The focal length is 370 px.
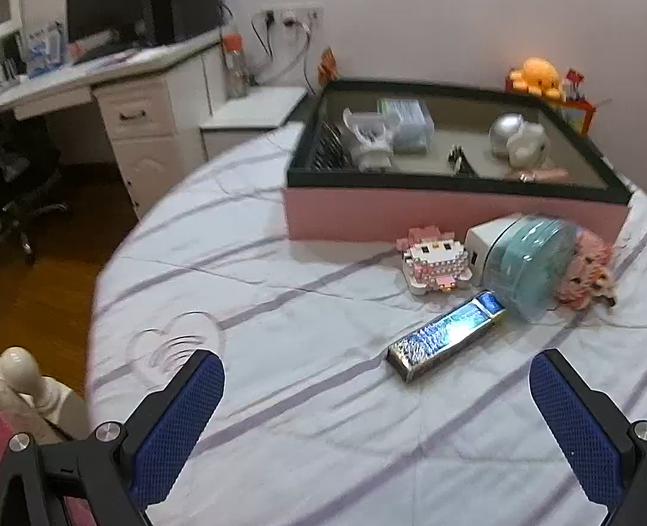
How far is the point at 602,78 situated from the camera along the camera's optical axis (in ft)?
3.498

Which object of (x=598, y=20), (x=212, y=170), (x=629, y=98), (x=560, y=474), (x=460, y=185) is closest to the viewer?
(x=560, y=474)

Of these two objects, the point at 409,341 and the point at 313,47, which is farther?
the point at 313,47

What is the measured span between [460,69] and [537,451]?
1.432m

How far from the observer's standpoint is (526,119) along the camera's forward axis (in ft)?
1.299

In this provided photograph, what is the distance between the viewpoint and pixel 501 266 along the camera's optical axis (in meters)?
0.205

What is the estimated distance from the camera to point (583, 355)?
0.185 metres

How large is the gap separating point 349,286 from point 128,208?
1.689m

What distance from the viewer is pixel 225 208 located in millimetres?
316

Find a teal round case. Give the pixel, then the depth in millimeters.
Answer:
[530,265], 192 millimeters

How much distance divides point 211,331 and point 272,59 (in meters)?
1.408

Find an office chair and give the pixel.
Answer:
(5, 175)

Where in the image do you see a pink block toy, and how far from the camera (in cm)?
[590,268], 19.9 cm

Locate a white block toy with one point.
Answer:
(437, 265)

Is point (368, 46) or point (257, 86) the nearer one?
point (368, 46)

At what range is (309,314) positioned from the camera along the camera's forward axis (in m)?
0.229

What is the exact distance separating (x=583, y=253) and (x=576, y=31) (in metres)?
1.426

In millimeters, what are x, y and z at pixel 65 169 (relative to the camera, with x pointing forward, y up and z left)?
(1908, 562, 1696)

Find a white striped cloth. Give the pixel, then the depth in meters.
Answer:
[323,451], 0.165 meters

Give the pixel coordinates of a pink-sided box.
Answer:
[443, 214]

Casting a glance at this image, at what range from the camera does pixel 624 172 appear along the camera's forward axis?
1305 millimetres

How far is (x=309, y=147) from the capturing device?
30.2 centimetres

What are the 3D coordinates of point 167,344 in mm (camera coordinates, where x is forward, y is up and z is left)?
(214, -51, 98)
